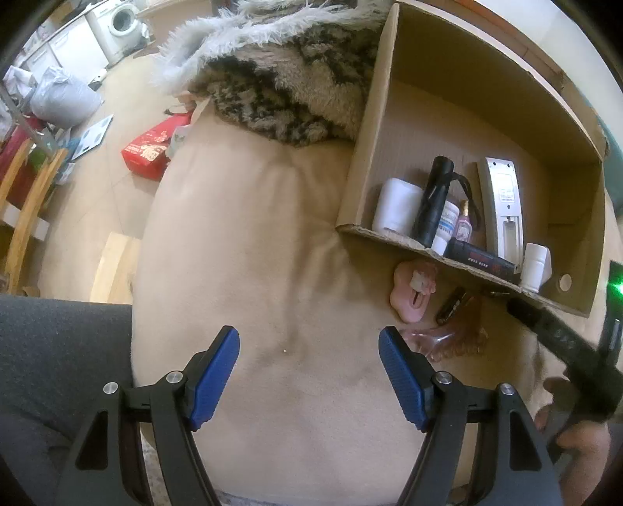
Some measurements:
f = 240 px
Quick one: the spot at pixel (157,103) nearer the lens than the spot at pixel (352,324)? no
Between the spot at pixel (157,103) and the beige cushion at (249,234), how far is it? It comes to 1.274 m.
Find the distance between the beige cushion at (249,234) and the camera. I'd say 0.188 m.
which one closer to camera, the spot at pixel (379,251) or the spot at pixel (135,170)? The spot at pixel (379,251) is closest.
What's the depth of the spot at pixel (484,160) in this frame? About 0.176 m from the camera.
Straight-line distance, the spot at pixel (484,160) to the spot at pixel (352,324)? 0.207 m
